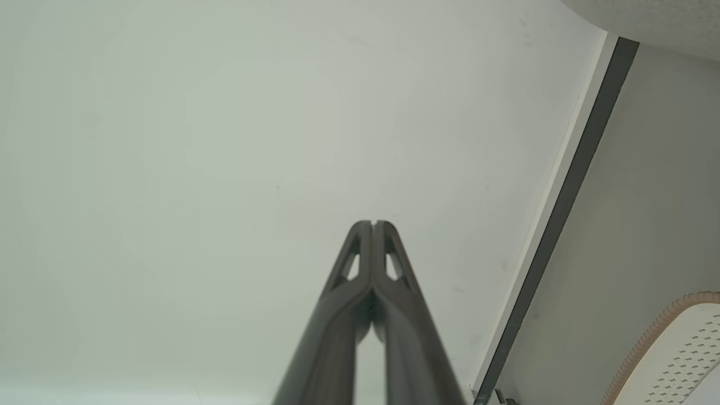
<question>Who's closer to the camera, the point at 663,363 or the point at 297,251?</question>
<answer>The point at 663,363</answer>
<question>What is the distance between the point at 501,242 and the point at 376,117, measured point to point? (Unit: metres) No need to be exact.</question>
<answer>Approx. 0.40 meters</answer>
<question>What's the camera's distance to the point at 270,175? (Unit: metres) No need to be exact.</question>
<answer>Approx. 0.71 meters</answer>
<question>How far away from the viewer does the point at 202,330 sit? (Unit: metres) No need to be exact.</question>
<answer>Approx. 0.92 meters</answer>
